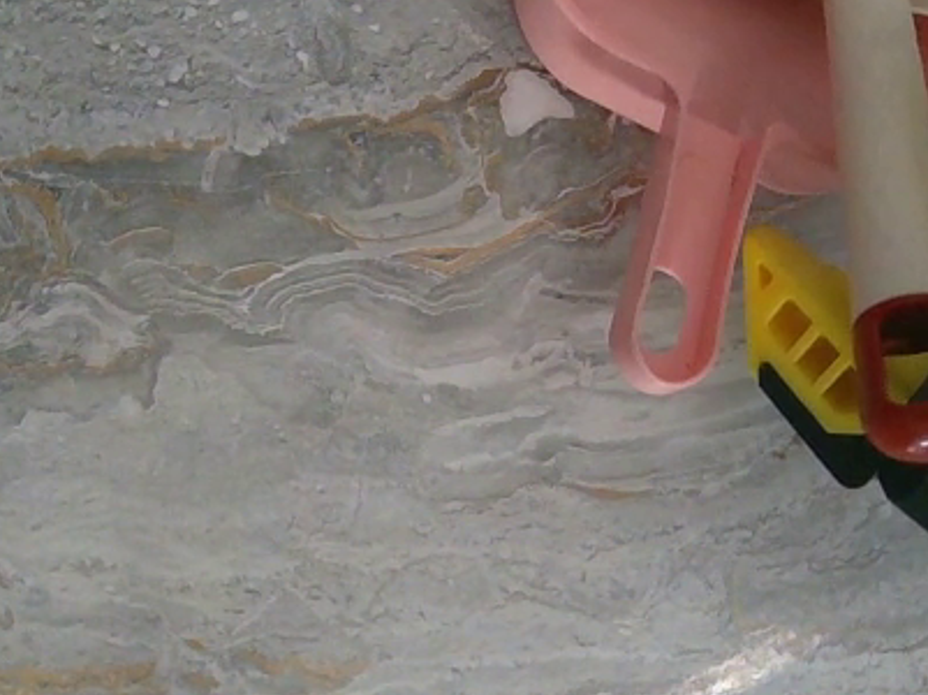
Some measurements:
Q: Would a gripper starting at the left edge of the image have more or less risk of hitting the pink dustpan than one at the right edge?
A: less
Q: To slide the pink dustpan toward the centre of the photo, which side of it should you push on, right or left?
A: right
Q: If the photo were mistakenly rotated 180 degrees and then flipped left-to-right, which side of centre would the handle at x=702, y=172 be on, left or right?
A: right
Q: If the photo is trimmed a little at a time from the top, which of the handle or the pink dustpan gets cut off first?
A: the pink dustpan
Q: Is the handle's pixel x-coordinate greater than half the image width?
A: yes
